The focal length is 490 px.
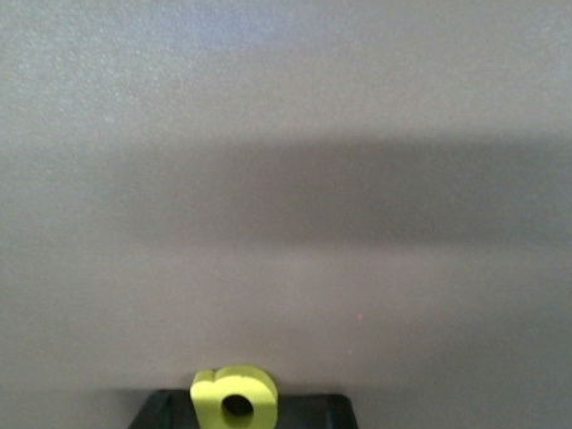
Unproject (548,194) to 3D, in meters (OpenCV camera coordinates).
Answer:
(0.074, -0.005, 0.137)

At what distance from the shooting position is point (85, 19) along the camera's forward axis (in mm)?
133

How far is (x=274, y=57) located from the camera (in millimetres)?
133

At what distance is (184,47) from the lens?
0.13 m

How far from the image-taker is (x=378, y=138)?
0.14 meters

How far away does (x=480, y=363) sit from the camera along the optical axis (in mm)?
148

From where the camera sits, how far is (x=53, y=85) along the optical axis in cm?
13.6

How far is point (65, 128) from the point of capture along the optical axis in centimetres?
13.8

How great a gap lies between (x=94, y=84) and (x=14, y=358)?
0.09 meters

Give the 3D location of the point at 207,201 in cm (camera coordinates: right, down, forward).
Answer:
(-2.2, -0.4, 14.1)

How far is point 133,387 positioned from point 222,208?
6.5 cm

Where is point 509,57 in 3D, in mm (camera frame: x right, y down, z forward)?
(59, -41, 131)

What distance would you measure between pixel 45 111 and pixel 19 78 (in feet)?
0.04

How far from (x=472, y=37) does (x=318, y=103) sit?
4.3 cm

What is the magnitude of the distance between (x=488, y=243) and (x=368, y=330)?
43 mm

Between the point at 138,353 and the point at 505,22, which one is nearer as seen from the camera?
the point at 505,22

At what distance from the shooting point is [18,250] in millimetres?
146

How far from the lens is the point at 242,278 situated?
0.475 ft
